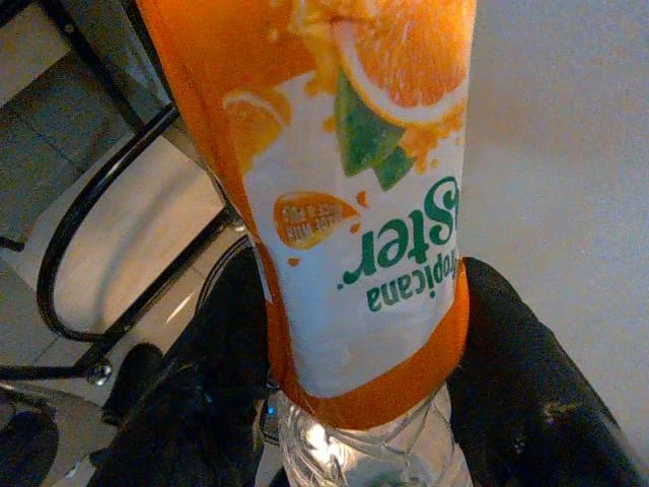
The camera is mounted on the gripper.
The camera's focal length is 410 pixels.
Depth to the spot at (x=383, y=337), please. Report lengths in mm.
About 63 millimetres.
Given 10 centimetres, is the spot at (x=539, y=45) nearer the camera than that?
No.
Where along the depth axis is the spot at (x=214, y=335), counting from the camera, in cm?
About 6.4 centimetres.
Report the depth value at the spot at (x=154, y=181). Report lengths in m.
About 0.662 metres.
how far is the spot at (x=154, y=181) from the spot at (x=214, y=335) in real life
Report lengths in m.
About 0.660 metres.
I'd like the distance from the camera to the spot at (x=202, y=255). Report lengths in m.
About 0.673 metres.
